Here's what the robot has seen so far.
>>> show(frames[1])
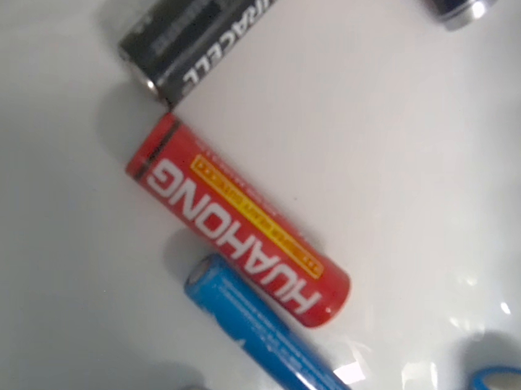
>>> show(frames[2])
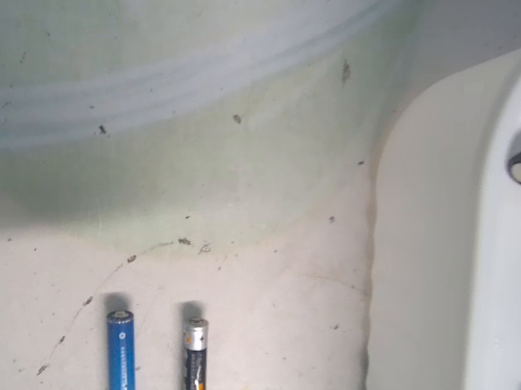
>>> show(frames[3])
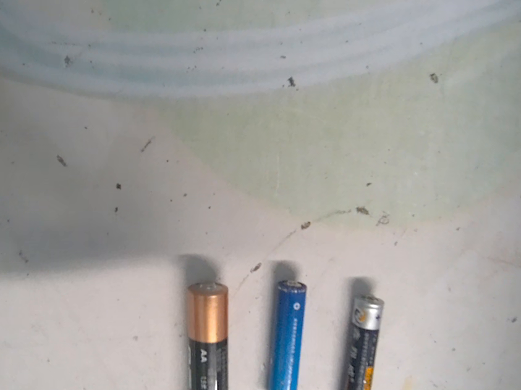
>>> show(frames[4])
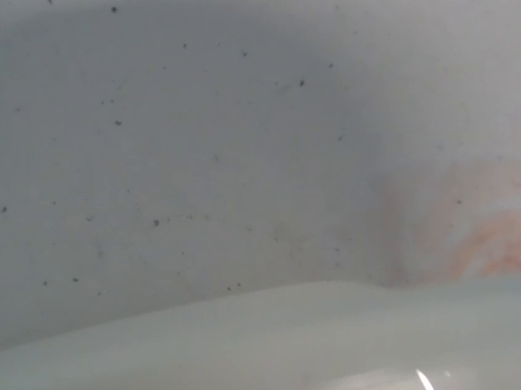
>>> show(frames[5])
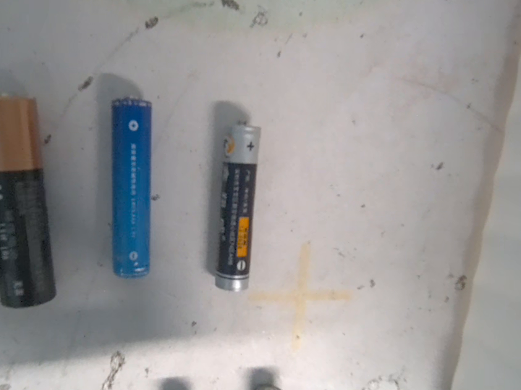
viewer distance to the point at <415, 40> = 0.128 m
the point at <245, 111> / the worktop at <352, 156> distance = 0.034 m
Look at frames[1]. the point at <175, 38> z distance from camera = 0.069 m
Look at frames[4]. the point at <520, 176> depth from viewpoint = 0.108 m
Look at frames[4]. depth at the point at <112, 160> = 0.089 m
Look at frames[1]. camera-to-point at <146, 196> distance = 0.080 m
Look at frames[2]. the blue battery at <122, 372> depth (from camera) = 0.146 m
